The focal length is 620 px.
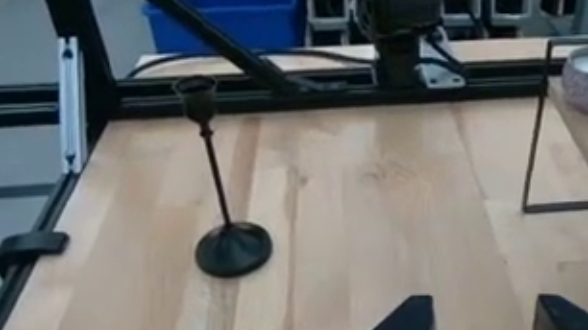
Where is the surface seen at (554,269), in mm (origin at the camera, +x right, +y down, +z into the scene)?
(231, 93, 519)

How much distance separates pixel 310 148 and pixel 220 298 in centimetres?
24.5

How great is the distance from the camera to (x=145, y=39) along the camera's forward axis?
3.262m

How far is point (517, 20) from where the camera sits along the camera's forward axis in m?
2.421

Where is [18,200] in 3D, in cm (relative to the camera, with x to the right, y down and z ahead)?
(-91.6, 12.9, 233.2)

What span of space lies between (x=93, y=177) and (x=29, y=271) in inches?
5.87

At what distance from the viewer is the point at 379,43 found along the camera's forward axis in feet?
2.541

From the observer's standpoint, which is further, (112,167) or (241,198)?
(112,167)

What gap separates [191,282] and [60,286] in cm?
11.3

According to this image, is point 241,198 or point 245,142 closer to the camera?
point 241,198

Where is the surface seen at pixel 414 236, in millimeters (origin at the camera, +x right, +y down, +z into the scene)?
(114, 68, 582)

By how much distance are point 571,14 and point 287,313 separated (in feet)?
8.836

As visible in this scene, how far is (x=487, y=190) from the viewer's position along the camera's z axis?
62.9 cm

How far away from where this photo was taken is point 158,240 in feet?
2.046

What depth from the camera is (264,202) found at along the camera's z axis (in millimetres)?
658

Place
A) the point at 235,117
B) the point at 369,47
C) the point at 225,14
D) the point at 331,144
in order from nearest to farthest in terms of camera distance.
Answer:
1. the point at 331,144
2. the point at 235,117
3. the point at 369,47
4. the point at 225,14

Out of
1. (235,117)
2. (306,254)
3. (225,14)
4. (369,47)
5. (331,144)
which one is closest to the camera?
(306,254)

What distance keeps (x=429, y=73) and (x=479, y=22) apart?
175.1cm

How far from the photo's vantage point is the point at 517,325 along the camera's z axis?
1.552ft

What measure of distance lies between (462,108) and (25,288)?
51.6cm

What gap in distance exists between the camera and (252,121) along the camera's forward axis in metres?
0.802

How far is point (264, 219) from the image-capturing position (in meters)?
0.633
